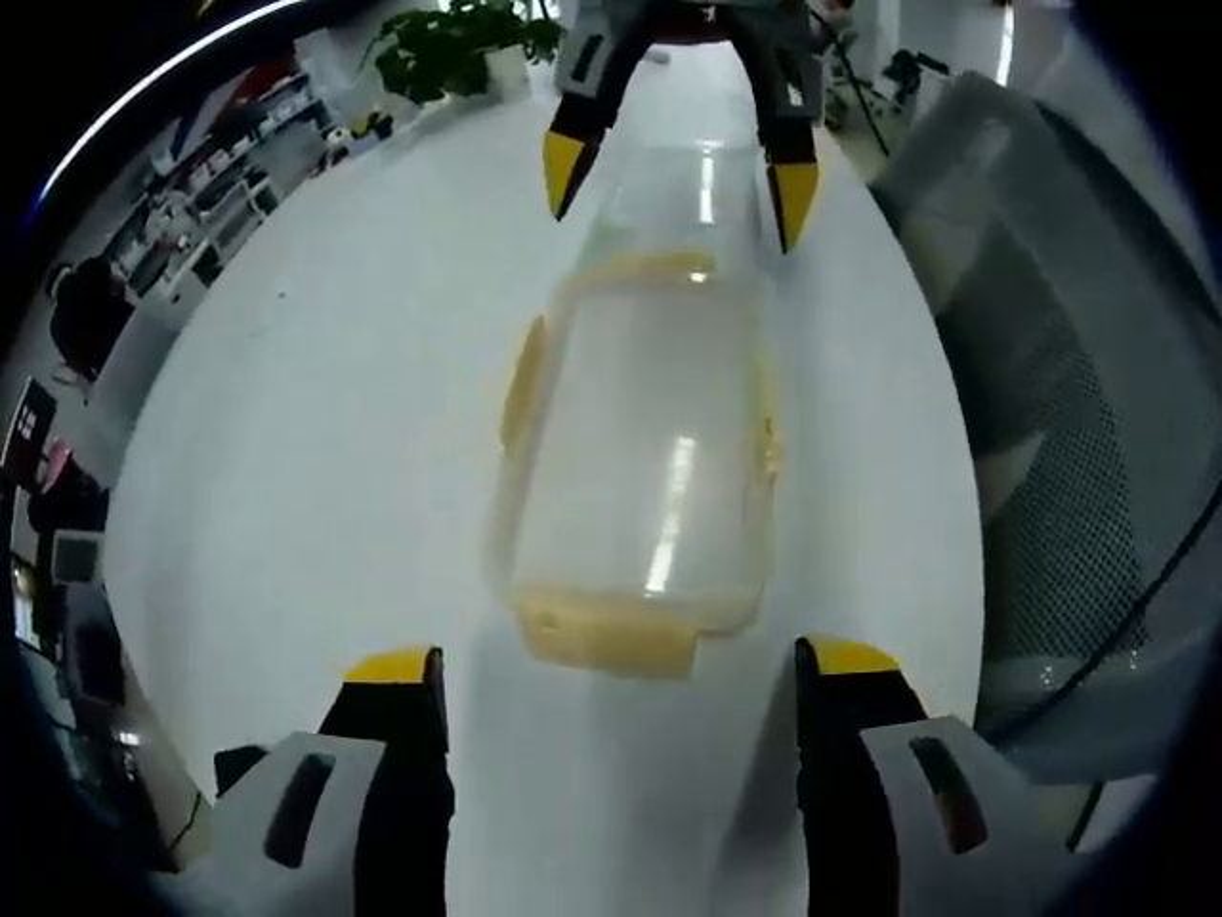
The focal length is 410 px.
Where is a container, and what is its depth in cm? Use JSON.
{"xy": [638, 421], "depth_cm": 18.0}
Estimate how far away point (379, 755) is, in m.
0.051
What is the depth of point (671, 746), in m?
0.123
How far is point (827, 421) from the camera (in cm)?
16.8
